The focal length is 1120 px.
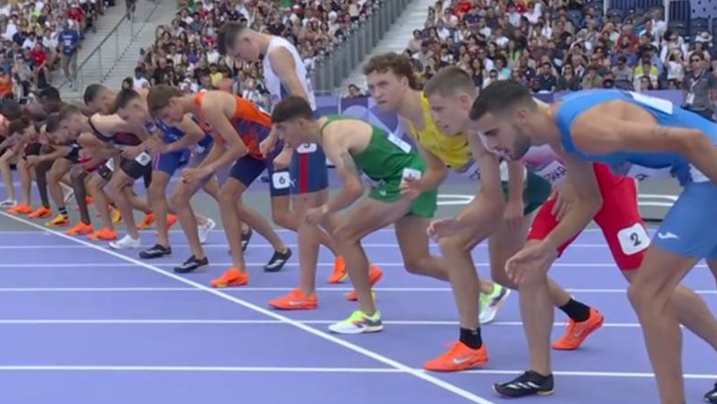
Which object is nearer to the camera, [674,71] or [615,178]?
[615,178]

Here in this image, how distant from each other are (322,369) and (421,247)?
4.49 feet

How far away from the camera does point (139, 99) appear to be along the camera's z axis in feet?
32.4

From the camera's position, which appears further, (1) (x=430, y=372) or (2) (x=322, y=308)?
(2) (x=322, y=308)

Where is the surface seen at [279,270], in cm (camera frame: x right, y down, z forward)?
(-68, 60, 972)

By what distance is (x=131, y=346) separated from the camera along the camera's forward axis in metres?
6.68

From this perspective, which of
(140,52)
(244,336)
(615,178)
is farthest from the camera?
(140,52)

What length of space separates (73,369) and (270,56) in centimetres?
352

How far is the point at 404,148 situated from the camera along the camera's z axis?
7.01 m

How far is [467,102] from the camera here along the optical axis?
5.50 meters

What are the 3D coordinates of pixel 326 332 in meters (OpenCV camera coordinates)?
(-0.20, 0.82, 7.00)

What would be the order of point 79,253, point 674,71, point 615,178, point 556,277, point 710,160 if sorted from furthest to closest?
1. point 674,71
2. point 79,253
3. point 556,277
4. point 615,178
5. point 710,160

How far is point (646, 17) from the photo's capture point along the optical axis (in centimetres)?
2273

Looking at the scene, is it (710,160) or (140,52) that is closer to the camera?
(710,160)

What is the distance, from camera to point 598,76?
1968 centimetres

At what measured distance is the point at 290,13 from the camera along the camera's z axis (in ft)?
87.6

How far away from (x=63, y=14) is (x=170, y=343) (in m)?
25.0

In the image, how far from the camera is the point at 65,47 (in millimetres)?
28608

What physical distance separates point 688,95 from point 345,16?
1010 centimetres

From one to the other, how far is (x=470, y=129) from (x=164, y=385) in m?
2.13

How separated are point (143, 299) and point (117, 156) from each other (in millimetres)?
3213

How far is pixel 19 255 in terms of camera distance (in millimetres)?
10848

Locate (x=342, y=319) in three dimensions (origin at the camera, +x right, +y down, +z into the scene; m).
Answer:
(-0.11, 0.78, 7.51)
